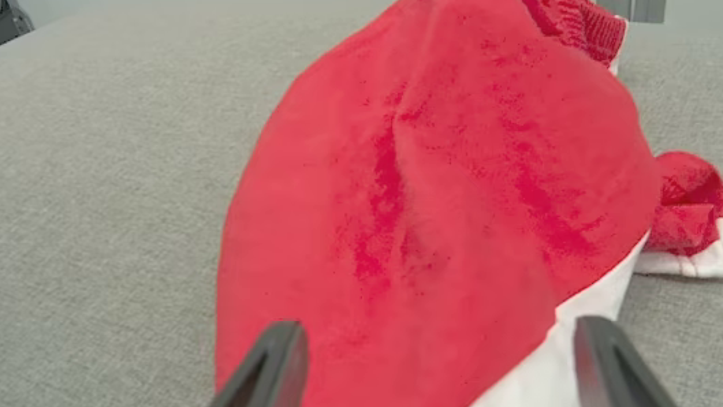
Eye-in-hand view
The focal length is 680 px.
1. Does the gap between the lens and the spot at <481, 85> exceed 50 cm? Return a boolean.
False
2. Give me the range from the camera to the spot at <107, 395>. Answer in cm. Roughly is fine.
24 cm
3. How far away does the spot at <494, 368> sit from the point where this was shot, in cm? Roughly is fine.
15 cm
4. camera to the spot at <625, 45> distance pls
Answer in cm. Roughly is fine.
38 cm
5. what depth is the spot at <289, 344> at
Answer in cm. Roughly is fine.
10 cm
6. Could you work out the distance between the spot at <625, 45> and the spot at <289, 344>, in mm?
340 mm
